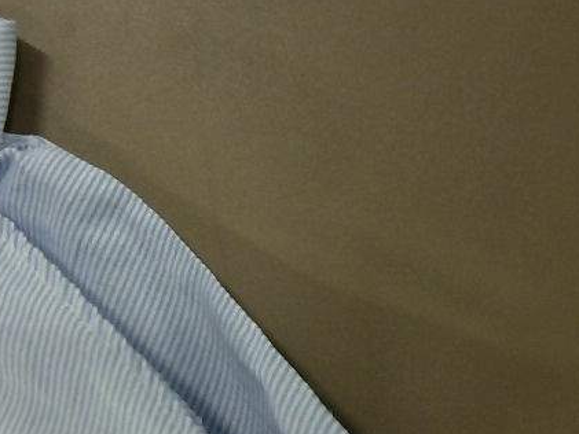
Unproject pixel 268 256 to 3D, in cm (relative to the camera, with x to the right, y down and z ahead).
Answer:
(-0.7, 1.2, 20.1)

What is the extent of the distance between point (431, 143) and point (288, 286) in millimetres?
62

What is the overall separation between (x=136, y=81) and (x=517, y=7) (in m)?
0.124

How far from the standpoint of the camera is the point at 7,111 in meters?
0.219

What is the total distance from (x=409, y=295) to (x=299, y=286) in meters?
0.034

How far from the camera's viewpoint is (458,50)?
0.655 feet

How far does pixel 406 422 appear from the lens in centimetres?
18.6

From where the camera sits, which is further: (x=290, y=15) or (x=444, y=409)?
(x=290, y=15)

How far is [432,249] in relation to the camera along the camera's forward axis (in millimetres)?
192

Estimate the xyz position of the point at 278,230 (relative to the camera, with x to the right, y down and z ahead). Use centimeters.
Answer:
(-0.4, 0.4, 20.2)

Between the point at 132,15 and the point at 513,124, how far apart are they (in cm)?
13.2

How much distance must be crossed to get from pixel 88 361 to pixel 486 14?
161 millimetres

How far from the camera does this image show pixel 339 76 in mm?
206

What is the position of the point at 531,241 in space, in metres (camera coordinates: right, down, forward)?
(0.070, 0.007, 0.187)

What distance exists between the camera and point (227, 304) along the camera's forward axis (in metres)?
0.198

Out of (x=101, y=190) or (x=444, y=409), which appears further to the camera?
(x=101, y=190)

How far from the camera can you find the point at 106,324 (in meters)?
0.190

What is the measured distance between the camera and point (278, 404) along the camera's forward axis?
181 millimetres

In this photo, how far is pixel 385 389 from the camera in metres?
0.189

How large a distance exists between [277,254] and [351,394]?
0.160ft
